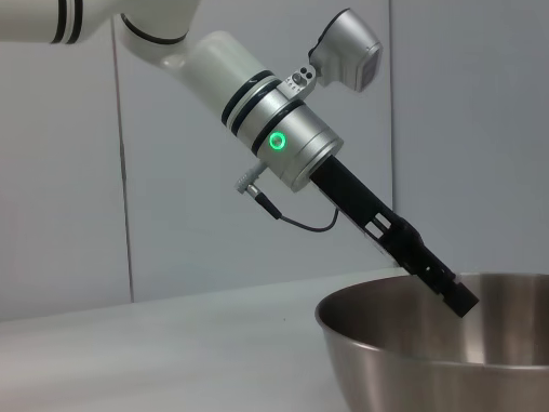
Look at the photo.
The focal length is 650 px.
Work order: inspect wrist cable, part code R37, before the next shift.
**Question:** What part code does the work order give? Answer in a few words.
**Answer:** R37

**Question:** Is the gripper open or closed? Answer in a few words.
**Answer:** Can't tell; no open jaws visible

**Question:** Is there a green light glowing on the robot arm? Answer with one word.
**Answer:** Yes

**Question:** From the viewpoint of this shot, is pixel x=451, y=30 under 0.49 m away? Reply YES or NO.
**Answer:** NO

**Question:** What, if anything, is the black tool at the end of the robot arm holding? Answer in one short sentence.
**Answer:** It isn't visibly holding anything.

